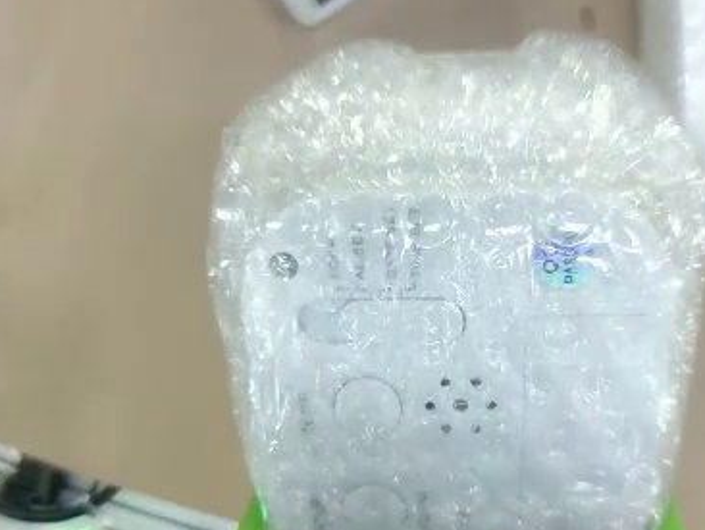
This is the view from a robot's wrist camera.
How far from the camera would you say the wrapped clock located at [463, 349] is (inches)? Reply in plain English.
Relative to the camera, the wrapped clock located at [463, 349] sits at a depth of 3.8 inches.

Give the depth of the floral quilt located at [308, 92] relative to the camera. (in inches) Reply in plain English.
I don't see a floral quilt.

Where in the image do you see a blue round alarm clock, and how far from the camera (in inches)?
No blue round alarm clock in view, so I can't say.

